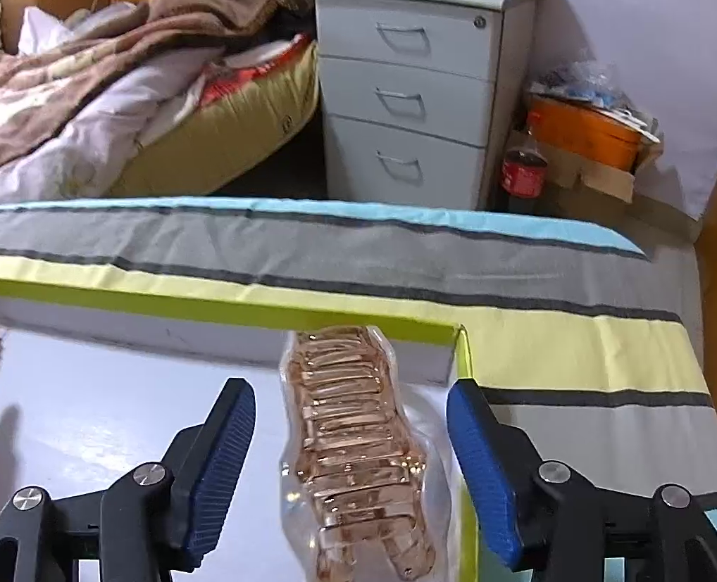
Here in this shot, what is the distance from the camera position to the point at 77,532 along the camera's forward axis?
60 millimetres

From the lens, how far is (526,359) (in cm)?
17.6

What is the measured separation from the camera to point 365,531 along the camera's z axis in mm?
87

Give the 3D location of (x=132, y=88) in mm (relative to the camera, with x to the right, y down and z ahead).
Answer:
(-370, -332, 587)

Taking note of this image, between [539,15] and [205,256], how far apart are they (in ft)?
3.70

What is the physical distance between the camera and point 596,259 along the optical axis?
0.726ft

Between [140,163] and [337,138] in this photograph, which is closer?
[140,163]

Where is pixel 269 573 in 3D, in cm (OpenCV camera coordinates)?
(-2.8, 9.1, 11.6)

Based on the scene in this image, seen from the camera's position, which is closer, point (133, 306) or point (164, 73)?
point (133, 306)

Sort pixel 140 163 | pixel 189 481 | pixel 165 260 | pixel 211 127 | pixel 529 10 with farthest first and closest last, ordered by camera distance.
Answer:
pixel 529 10 → pixel 211 127 → pixel 140 163 → pixel 165 260 → pixel 189 481

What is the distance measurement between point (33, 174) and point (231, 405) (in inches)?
21.86

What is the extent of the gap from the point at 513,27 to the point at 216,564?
907mm

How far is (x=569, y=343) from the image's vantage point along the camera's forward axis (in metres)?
0.18

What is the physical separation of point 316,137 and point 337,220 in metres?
0.84

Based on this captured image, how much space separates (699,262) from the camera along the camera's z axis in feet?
3.06

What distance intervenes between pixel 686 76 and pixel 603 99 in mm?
277

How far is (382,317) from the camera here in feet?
0.50

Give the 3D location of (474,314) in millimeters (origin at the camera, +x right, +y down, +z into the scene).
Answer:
(53, 11, 195)

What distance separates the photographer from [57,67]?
82.5 cm

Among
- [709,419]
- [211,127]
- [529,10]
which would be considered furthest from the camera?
[529,10]

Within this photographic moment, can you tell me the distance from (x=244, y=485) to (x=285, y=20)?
39.79 inches

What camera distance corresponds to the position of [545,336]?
0.18m
